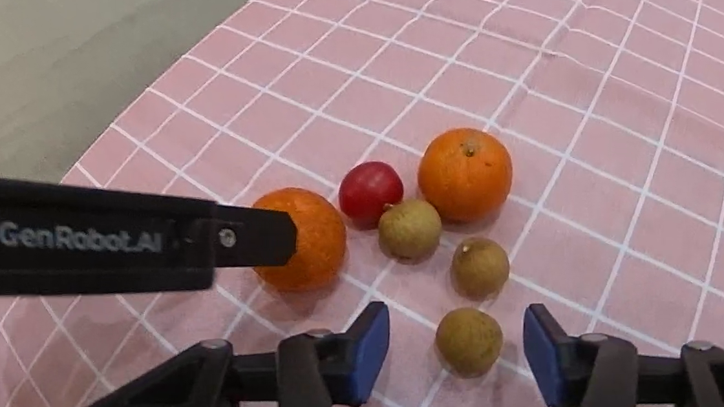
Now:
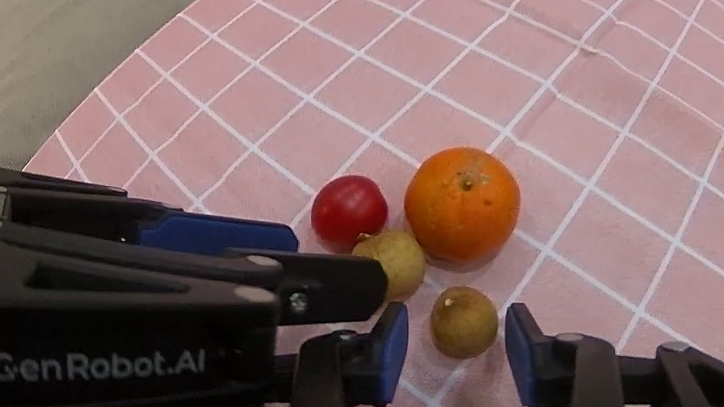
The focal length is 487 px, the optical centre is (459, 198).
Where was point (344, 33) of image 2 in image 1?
[340, 60]
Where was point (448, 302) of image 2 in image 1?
[465, 249]
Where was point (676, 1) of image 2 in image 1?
[619, 7]
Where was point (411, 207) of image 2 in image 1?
[424, 178]
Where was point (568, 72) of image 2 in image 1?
[535, 72]
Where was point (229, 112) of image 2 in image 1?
[247, 131]
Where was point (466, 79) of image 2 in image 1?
[451, 85]
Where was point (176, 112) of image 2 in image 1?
[196, 135]
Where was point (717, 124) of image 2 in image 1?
[666, 99]
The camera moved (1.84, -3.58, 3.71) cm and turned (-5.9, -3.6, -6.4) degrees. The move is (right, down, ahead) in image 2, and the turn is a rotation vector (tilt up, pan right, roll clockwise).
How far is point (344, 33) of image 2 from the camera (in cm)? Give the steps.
Same point in image 1: (340, 60)
Lens distortion: too large to triangulate
Estimated depth ≈ 25.9 cm
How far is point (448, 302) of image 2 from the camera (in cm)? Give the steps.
Same point in image 1: (465, 249)
Lens distortion: small
Without the rotation = (465, 249) rotated by (5.9, 3.6, 6.4) degrees = (493, 201)
Parallax in y = 201 - 302 = -101 px
Pixels from centre = 201 - 198 = 3 px
Depth = (focal length · move down - pixels from centre · move ahead) / parallax = (487 · (-3.58) - 3 · 3.71) / (-101) = (-1743.46 - 11.13) / (-101) = -1754.59 / (-101) = 17.4 cm
